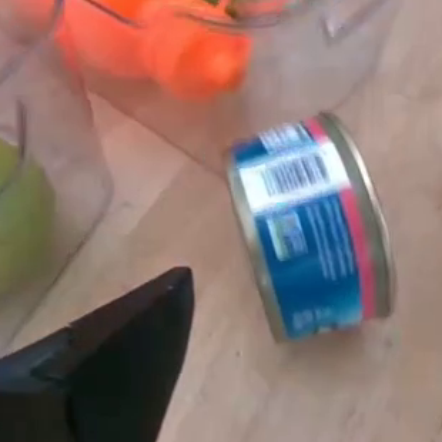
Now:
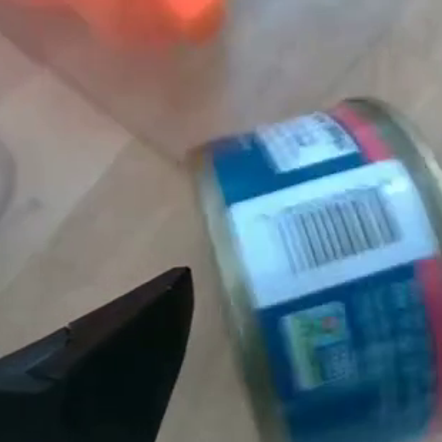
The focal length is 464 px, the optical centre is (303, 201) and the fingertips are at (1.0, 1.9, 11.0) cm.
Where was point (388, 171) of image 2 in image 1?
[325, 148]
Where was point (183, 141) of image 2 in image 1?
[219, 154]
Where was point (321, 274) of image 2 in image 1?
[284, 196]
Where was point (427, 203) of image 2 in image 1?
[345, 163]
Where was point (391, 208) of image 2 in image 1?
[323, 164]
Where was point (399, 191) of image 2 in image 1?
[329, 157]
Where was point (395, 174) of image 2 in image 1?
[329, 149]
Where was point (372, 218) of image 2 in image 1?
[312, 168]
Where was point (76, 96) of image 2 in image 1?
[152, 134]
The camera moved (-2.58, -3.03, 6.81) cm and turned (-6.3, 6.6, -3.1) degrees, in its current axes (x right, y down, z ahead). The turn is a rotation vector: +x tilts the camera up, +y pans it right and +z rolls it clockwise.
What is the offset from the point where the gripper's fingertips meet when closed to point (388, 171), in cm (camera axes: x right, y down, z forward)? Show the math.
In image 1: (325, 148)
Lens distortion: small
With the camera's turn undone = (325, 148) rotated by (6.3, -6.6, 3.1) degrees = (276, 95)
Disparity in x = 276 - 388 = -112 px
Pixels from centre = 276 - 303 = -27 px
Depth = (focal length * move right - pixels from centre * move ahead) / disparity = (464 * (-2.58) - (-27) * 6.81) / (-112) = (-1197.12 - (-183.87)) / (-112) = -1013.25 / (-112) = 9.0 cm
Right of the camera = (x - centre x) * depth / focal length = (388 - 303) * 9.0 / 464 = 1.6 cm
Down from the camera = (y - centre y) * depth / focal length = (171 - 201) * 9.0 / 464 = -0.6 cm
Offset = (right, down, depth) - fingertips = (1.6, -0.6, 9.0) - (1.0, 1.9, 11.0) = (0.6, -2.5, -2.0) cm
Between the fingers? no
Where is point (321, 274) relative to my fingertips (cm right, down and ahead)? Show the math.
In image 1: (284, 196)
Lens distortion: small
With the camera's turn undone = (284, 196) rotated by (6.3, -6.6, 3.1) degrees = (231, 142)
Disparity in y = 142 - 274 = -132 px
Pixels from centre = 142 - 201 = -59 px
Depth = (focal length * move down - pixels from centre * move ahead) / disparity = (464 * (-3.03) - (-59) * 6.81) / (-132) = (-1405.92 - (-401.79)) / (-132) = -1004.13 / (-132) = 7.6 cm
Right of the camera = (x - centre x) * depth / focal length = (321 - 303) * 7.6 / 464 = 0.3 cm
Down from the camera = (y - centre y) * depth / focal length = (274 - 201) * 7.6 / 464 = 1.2 cm
Offset = (right, down, depth) - fingertips = (0.3, 1.2, 7.6) - (1.0, 1.9, 11.0) = (-0.7, -0.7, -3.4) cm
Between the fingers? maybe
